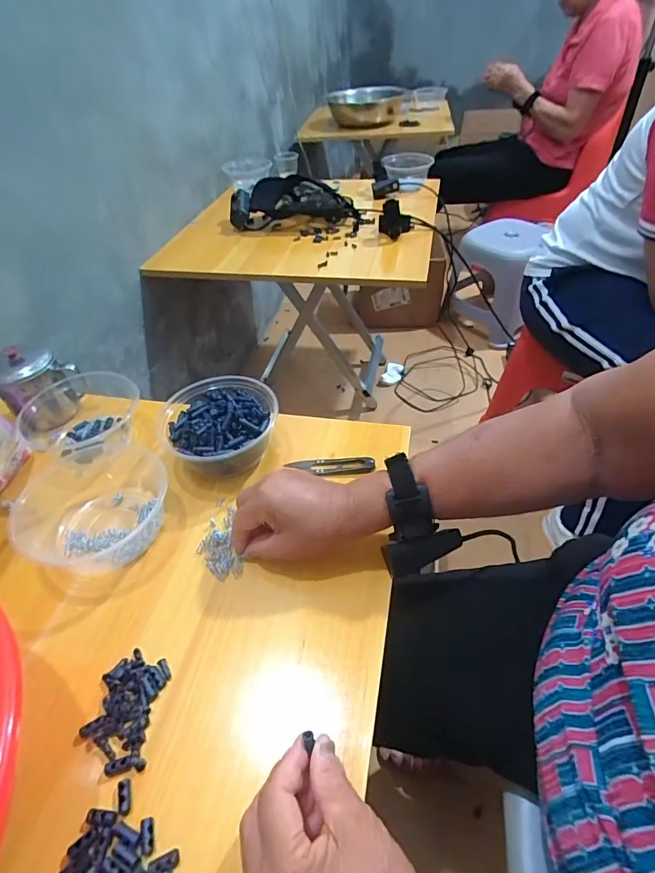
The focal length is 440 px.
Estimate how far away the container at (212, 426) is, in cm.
52.0
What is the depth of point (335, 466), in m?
0.499
